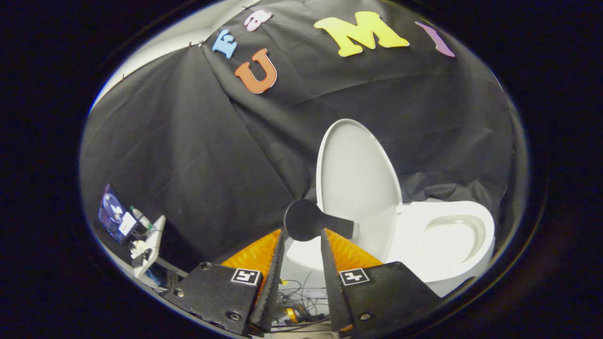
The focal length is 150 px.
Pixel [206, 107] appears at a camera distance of 72.8 centimetres.
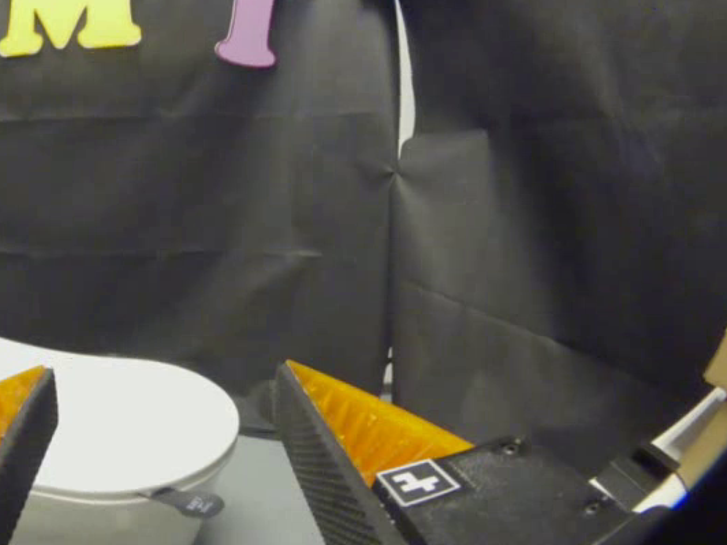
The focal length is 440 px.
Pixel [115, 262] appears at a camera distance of 99.4 centimetres.
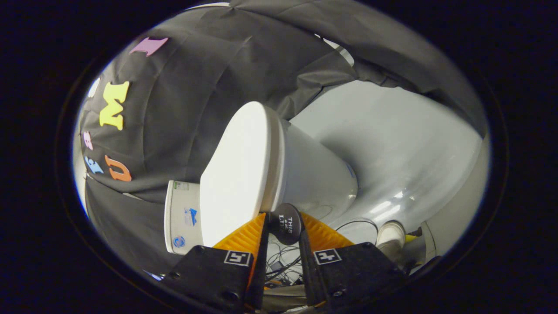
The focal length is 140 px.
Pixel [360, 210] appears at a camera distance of 39.2 centimetres.
